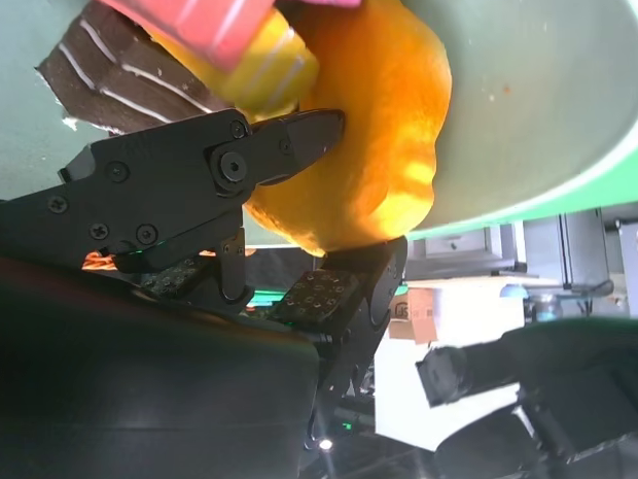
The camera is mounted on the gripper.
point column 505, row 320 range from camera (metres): 2.22
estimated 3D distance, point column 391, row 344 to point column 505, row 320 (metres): 0.78
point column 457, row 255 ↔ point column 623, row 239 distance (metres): 1.91
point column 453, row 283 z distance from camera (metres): 2.10
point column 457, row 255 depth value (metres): 2.13
